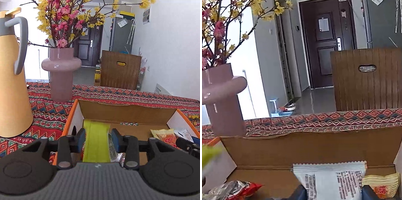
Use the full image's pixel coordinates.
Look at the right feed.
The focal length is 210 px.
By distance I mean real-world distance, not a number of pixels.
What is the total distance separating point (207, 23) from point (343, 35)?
4.396m

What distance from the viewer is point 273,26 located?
130.11 inches

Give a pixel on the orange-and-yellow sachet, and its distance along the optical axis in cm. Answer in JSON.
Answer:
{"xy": [382, 185], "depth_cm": 23.0}

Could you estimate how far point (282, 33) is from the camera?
3685 mm

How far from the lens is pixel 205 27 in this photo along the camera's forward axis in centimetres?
39.7

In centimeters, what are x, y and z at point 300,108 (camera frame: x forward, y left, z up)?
(347.7, 3.0, -14.6)

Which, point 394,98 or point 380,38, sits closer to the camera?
point 394,98

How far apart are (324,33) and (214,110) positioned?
14.489 ft

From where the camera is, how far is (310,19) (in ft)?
14.733

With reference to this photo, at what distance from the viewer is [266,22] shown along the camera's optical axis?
122.44 inches

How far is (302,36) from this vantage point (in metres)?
4.616

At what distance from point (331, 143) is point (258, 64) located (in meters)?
2.628

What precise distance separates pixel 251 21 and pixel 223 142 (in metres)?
2.659

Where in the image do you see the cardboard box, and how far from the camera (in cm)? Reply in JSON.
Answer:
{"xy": [311, 146], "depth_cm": 31.2}

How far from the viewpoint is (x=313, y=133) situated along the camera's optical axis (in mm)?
304

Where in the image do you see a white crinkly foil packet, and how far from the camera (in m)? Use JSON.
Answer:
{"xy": [333, 190], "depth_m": 0.117}

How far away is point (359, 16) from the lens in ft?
13.368

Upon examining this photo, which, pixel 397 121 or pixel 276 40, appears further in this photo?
pixel 276 40

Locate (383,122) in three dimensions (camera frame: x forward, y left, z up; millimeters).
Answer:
(470, -196, -50)

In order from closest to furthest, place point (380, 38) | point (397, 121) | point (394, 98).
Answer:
point (397, 121), point (394, 98), point (380, 38)
